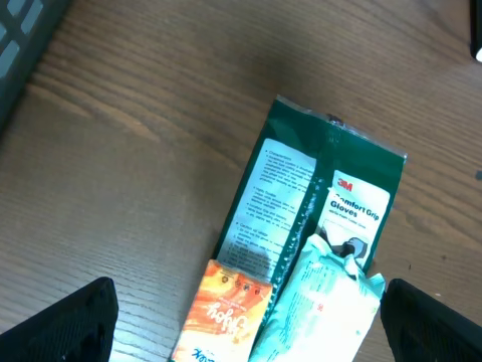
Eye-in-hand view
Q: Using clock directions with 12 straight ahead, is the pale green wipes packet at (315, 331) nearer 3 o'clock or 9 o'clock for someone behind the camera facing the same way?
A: 3 o'clock.
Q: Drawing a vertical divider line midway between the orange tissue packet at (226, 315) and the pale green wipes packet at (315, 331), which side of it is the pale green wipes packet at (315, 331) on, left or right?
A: Right.
